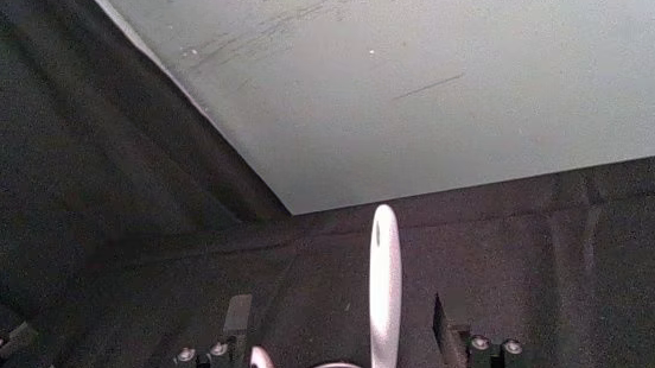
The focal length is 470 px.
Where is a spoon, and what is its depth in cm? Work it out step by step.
Position in the image: (383, 296)
Opposite edges: (369, 304), (401, 304)
Size in the image = 401 - 369 = 32 px
True size ~ 1.2 cm
Distance = focal length * true size / size in the image = 470 * 1.2 / 32 = 17.6 cm
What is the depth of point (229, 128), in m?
1.00
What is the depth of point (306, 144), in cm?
94.0
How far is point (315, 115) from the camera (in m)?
0.88
